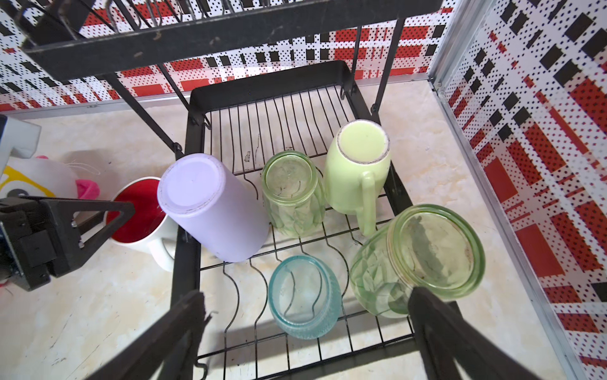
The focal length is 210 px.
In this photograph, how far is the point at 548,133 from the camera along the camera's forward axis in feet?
0.96

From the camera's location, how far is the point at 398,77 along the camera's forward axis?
49.2 centimetres

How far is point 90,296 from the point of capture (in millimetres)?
299

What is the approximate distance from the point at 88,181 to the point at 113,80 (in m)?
0.25

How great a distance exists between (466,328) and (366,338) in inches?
8.85

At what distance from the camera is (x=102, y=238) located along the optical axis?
236 mm

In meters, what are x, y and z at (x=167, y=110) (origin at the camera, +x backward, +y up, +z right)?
(-0.459, 0.153, -0.300)

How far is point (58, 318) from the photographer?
0.29 meters

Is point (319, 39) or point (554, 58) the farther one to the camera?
point (319, 39)

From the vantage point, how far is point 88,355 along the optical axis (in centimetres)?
26.7

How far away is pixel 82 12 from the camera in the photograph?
158 millimetres

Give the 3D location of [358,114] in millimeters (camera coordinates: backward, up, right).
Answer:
(-377, 119, 93)

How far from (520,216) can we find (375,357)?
1.047ft

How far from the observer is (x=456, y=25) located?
0.41m

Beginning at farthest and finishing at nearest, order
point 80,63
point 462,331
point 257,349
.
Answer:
point 257,349 > point 80,63 > point 462,331

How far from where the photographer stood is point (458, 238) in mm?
149

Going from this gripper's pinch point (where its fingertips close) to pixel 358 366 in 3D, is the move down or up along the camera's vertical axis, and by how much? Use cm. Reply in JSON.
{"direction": "down", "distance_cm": 12.7}

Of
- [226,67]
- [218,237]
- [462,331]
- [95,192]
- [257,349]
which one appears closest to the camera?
[462,331]

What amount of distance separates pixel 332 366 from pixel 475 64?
0.53 metres

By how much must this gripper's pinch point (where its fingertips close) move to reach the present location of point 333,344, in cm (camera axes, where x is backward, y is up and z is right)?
(-16.0, -12.5, 3.2)

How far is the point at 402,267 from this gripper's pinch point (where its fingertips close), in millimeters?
80

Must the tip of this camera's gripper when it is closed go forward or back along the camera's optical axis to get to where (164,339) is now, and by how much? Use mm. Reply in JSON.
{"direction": "back", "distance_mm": 28}

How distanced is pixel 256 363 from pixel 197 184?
208 mm

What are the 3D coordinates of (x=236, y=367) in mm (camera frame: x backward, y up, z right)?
(-252, -199, -82)

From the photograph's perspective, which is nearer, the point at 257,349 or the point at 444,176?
the point at 257,349

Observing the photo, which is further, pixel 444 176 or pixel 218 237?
pixel 444 176

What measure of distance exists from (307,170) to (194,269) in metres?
0.18
